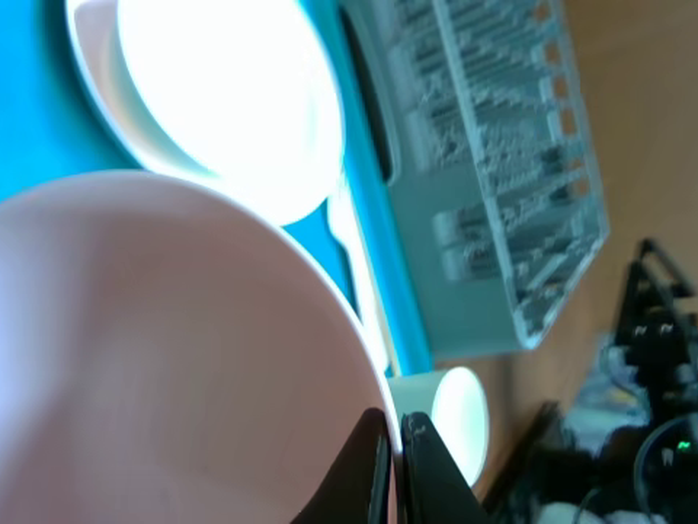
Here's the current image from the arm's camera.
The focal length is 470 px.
What's the along-axis gap between the gripper tips and the small white cup at x=444, y=393? A rough figure will do. Answer: 0.16 m
Does reaching the small white cup at x=444, y=393 mean moving the hand left or right? Answer: right
